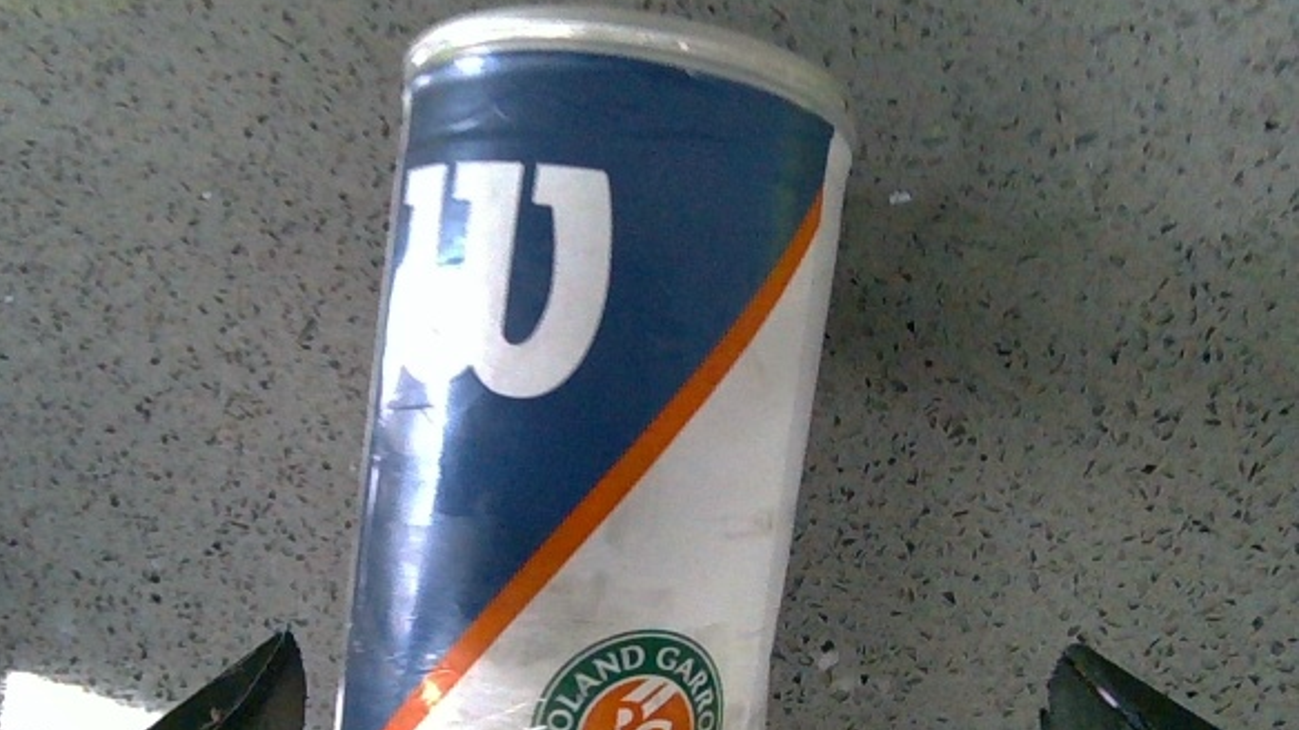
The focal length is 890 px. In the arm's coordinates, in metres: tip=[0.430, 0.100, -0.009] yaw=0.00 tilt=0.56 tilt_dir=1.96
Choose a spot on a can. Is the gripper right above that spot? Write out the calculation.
Can: pixel (588, 546)
Where the gripper would land: (676, 635)
Error right in the image ≈ -0.011 m
Error up in the image ≈ 0.012 m
Image right, in the arm's axes = (cos(yaw), sin(yaw)) = (cos(0.00), sin(0.00)) = (1.000, 0.000)
Image up, in the arm's axes = (-sin(yaw), cos(yaw)) = (0.000, 1.000)
Move = error right · image right + error up · image up = -0.011 · (1.000, 0.000) + 0.012 · (0.000, 1.000) = (-0.011, 0.012) m
New position = tip + move = (0.430, 0.100) + (-0.011, 0.012) = (0.419, 0.112) m
Distance to move = √((-0.011)² + 0.012²) = 0.016 m
Lined up (within 0.02 m)? 0.016 < 0.02, so yes
